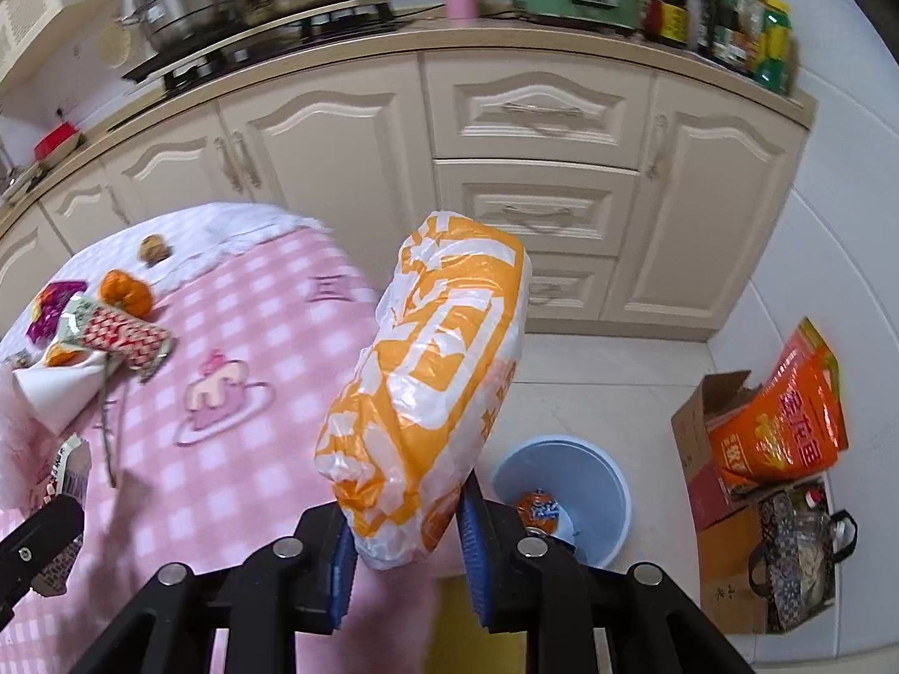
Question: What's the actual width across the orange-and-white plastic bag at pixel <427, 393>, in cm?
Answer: 3.9cm or so.

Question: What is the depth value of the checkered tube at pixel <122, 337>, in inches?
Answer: It's about 6.9in away.

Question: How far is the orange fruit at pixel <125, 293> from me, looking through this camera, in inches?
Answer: The depth is 7.7in.

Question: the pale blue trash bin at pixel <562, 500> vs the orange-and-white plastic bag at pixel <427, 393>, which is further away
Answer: It's the pale blue trash bin.

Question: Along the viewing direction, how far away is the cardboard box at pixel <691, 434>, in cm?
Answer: Roughly 71.4cm.

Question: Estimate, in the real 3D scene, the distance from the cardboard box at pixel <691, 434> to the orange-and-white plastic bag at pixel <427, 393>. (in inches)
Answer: It's about 35.6in.

